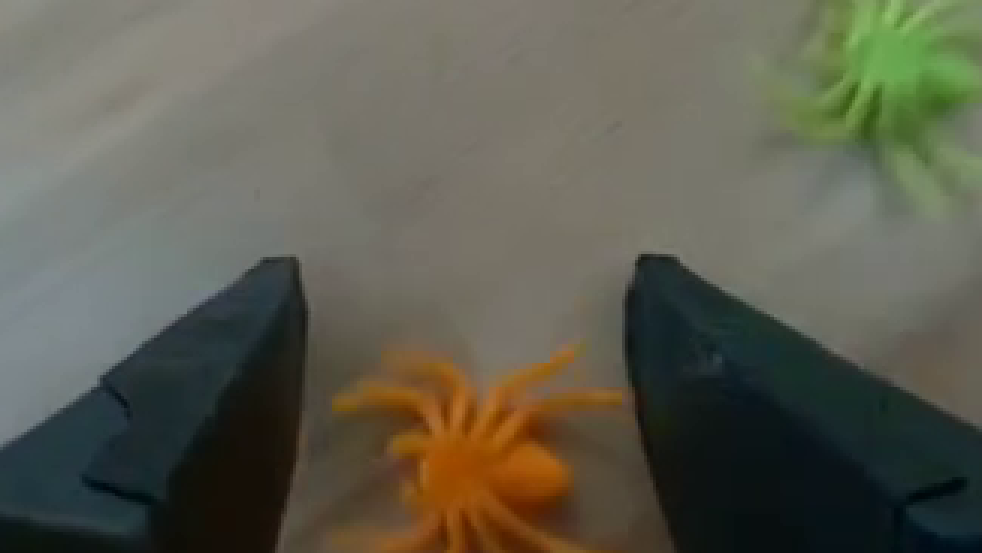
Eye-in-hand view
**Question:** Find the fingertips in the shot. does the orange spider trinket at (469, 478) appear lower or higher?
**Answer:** Lower

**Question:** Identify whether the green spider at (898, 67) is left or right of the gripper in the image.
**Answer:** Right

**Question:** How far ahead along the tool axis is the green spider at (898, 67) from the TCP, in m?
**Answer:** About 0.012 meters

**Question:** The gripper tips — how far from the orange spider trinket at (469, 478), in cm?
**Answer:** About 1.8 centimeters

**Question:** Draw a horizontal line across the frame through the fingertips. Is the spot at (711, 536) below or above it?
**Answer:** Below

